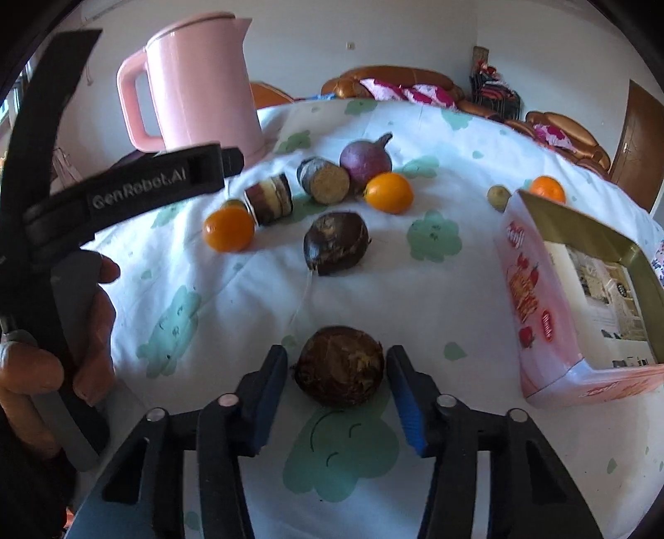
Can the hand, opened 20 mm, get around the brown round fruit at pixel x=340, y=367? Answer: No.
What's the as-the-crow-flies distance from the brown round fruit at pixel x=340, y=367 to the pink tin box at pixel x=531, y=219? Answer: 145 mm.
